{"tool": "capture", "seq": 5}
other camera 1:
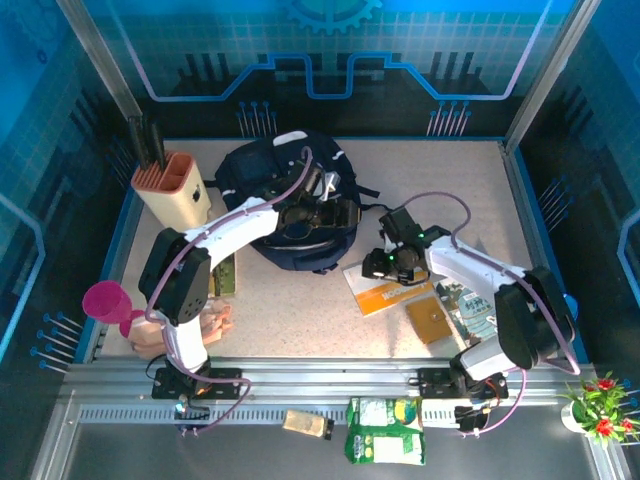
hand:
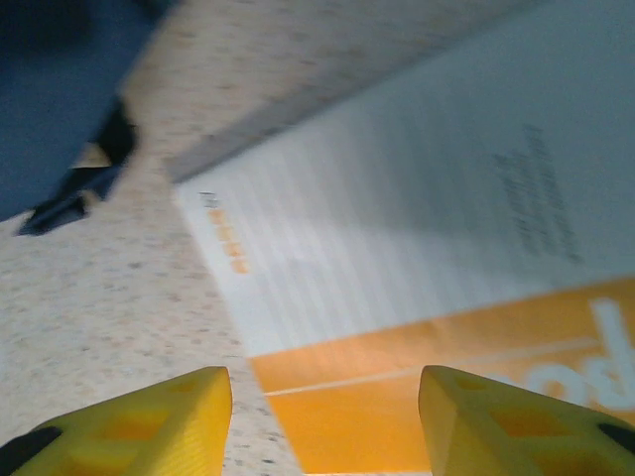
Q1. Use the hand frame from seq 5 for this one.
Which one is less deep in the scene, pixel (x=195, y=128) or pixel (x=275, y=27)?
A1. pixel (x=275, y=27)

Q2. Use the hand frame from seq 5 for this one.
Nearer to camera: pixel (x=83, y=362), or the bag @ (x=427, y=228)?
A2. the bag @ (x=427, y=228)

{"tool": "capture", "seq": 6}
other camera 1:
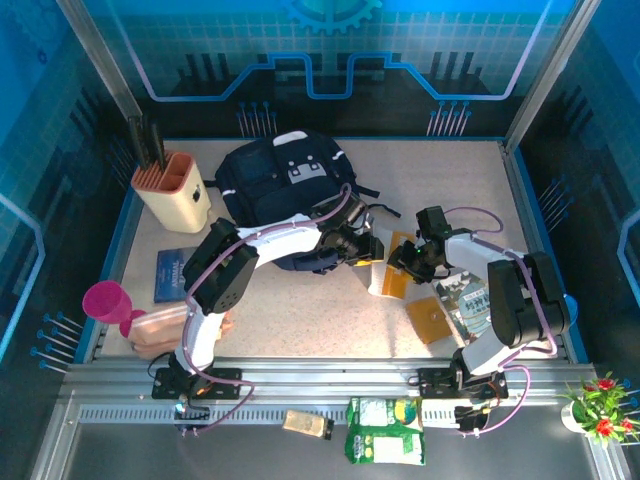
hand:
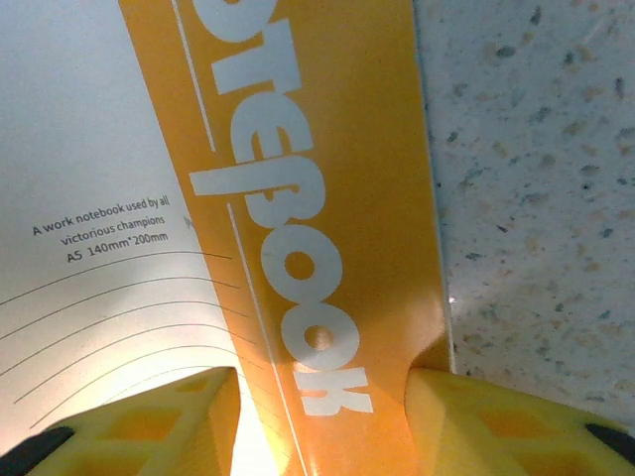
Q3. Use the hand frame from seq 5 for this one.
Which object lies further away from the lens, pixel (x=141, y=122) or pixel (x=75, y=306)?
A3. pixel (x=75, y=306)

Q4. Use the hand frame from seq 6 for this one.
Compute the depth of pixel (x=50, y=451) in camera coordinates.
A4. 5.8 centimetres

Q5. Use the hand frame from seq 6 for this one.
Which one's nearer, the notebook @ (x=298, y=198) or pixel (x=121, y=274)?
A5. the notebook @ (x=298, y=198)

